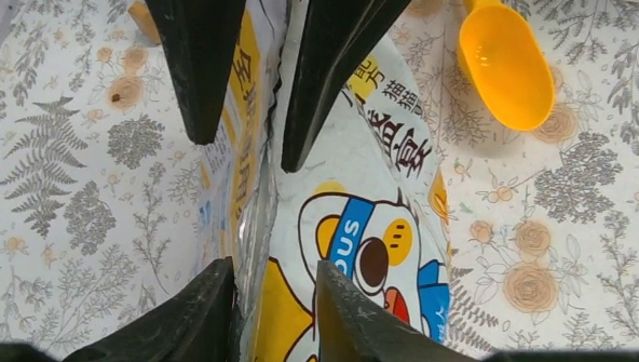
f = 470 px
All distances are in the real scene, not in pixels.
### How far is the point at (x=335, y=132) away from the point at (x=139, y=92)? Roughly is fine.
I'd say 35 cm.

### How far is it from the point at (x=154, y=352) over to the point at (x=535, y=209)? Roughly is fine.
It comes to 39 cm.

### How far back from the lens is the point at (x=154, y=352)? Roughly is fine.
7 cm, roughly.

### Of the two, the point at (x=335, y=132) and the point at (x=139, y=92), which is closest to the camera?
I'd say the point at (x=335, y=132).

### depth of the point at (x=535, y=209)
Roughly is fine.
Depth: 40 cm.

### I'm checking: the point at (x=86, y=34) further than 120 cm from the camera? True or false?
False

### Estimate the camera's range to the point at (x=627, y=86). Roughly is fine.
It's about 43 cm away.

